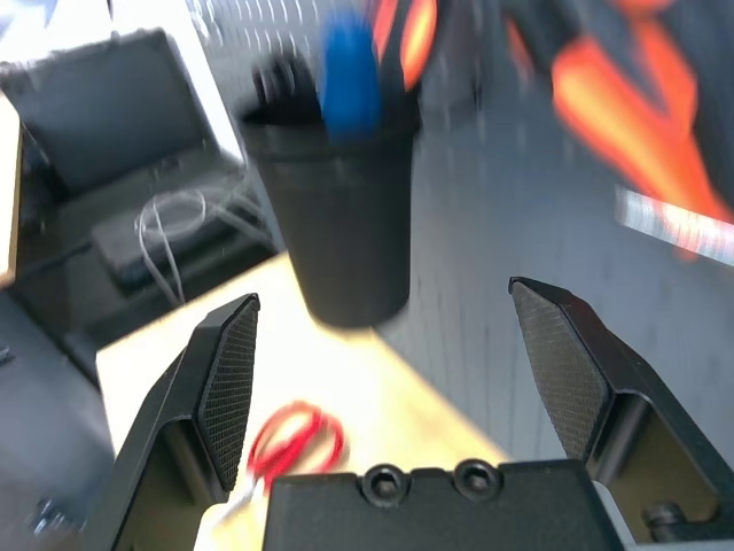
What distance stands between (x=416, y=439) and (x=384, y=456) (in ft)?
0.116

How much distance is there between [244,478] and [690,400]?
37.2cm

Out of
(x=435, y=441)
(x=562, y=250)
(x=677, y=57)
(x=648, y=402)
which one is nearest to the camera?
(x=648, y=402)

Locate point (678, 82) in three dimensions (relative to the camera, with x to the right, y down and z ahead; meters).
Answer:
(0.111, -0.068, 0.157)

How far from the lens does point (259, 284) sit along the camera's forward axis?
2.181 ft

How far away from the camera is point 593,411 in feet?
0.281

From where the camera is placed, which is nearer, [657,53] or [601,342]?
[601,342]

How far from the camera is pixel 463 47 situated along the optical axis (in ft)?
0.745

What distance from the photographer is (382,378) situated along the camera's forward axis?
500 millimetres

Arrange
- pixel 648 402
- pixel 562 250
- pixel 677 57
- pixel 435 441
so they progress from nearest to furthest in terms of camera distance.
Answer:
pixel 648 402 → pixel 677 57 → pixel 562 250 → pixel 435 441

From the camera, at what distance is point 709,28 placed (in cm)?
14.3

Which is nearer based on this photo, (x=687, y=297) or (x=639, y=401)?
(x=639, y=401)

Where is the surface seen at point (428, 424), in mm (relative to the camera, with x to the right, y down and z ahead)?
(66, 147, 448)

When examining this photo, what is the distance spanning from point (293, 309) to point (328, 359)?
0.111 meters

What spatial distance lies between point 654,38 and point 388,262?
0.146m

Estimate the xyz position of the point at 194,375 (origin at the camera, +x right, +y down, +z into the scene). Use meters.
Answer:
(-0.033, 0.020, 0.090)

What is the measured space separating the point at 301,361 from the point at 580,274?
37.1 cm

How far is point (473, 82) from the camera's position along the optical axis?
0.232 m

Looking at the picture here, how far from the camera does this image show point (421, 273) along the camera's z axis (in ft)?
1.207

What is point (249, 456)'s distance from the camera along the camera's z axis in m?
0.446

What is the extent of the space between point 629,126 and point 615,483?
14.6 cm

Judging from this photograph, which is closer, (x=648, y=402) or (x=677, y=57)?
(x=648, y=402)

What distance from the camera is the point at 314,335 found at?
56.5 cm
